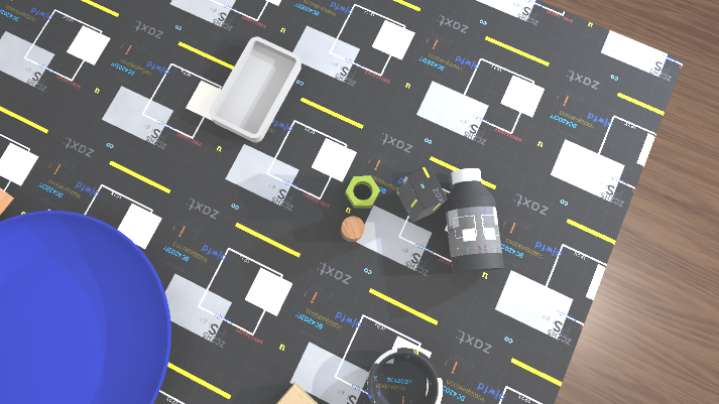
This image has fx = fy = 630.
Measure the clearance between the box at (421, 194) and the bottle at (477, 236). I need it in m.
0.009 meters
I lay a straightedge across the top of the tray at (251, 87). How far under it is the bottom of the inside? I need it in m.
0.013 meters
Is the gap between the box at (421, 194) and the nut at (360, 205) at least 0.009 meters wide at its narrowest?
yep
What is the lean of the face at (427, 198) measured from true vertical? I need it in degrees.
89 degrees
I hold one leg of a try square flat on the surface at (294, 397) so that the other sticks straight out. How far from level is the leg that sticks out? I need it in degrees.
90 degrees
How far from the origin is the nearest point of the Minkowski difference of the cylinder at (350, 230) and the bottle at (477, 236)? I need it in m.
0.086 meters
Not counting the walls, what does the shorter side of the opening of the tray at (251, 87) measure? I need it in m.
0.055 meters
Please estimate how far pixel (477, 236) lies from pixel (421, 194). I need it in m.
0.078 meters
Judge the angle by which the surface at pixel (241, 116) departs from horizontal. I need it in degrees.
0 degrees
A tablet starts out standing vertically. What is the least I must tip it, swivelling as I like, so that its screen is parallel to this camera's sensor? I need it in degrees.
79 degrees
